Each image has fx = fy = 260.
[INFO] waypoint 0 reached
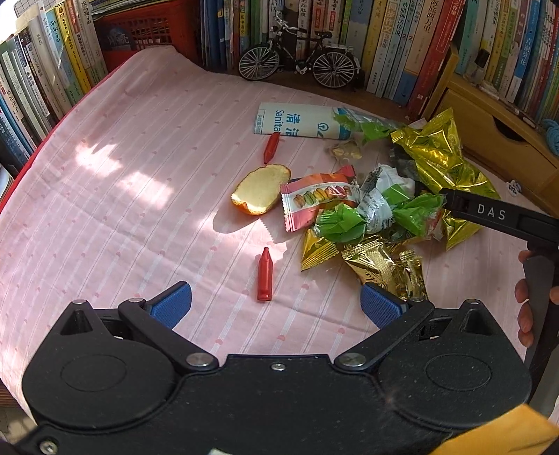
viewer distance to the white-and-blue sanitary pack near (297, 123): 30.0 centimeters.
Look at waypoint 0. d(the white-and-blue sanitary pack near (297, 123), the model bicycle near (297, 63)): 11.8 centimeters.
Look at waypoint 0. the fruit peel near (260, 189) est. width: 3.9 centimeters.
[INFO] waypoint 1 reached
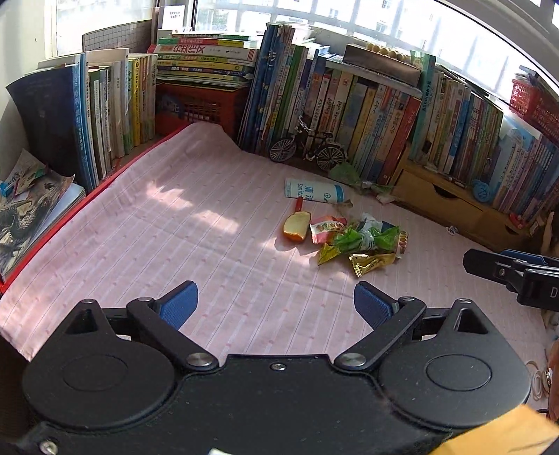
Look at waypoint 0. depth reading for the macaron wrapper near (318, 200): 23.0 centimeters.
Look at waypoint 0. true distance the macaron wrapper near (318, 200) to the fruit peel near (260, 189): 5.7 centimeters.
